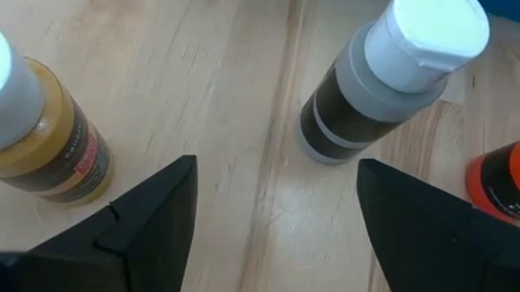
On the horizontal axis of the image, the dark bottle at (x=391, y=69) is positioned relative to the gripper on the right.
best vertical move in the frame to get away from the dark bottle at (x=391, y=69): down
